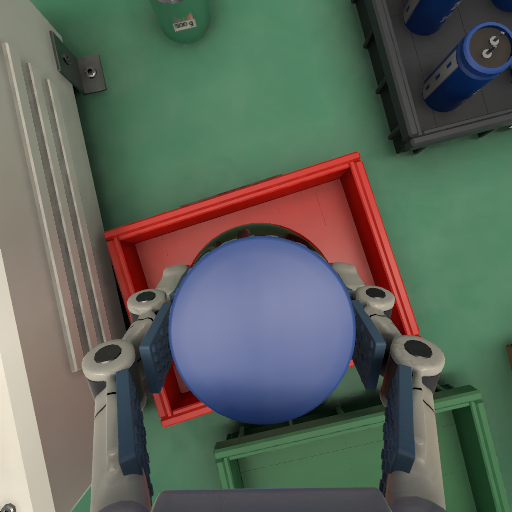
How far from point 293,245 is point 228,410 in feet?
0.144

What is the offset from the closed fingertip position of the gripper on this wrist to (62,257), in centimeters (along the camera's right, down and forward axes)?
(-11.9, -1.9, 3.3)

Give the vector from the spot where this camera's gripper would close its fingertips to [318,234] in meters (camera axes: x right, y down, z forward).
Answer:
(0.050, -0.037, 0.096)

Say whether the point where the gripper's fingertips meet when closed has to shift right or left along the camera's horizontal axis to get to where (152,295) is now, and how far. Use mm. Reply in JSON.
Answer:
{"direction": "left", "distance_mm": 45}

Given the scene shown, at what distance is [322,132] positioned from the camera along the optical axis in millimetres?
241

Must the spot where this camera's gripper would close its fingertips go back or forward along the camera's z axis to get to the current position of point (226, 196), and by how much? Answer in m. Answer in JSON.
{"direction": "forward", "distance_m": 0.071}

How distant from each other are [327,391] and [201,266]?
1.73 inches

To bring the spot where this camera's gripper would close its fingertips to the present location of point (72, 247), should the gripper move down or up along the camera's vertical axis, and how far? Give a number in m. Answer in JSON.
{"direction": "up", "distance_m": 0.025}

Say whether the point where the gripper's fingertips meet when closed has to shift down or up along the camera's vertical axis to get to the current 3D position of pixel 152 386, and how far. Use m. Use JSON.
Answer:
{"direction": "down", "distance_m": 0.026}

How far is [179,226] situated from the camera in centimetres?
22.8

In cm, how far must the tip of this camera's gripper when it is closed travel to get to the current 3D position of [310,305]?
6.9

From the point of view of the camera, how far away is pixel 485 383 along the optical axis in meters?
0.234

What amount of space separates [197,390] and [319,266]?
0.141 feet

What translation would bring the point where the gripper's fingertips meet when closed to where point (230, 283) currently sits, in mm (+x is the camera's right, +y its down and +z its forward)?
(-8, -13, -68)

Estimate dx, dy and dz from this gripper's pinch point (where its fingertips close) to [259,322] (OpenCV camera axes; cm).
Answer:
(-0.1, -0.3, -6.8)

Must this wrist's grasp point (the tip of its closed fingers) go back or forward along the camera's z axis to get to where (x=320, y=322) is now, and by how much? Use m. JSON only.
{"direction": "back", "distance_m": 0.068}

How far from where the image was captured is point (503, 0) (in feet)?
0.756

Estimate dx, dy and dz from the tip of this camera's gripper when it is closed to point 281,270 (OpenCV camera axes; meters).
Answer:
(0.004, -0.016, -0.068)

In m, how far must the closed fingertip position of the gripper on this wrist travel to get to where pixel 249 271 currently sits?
0.070

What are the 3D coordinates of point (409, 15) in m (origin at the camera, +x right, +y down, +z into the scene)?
(0.124, -0.194, 0.230)
